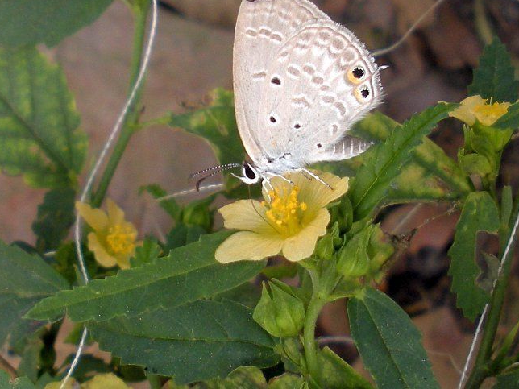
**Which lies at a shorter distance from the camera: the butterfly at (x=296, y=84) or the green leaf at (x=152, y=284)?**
the green leaf

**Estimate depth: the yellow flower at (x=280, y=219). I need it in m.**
about 0.124 m

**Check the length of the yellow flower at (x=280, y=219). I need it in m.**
about 0.016 m

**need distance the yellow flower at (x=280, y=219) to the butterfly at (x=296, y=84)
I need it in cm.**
about 1.8 cm

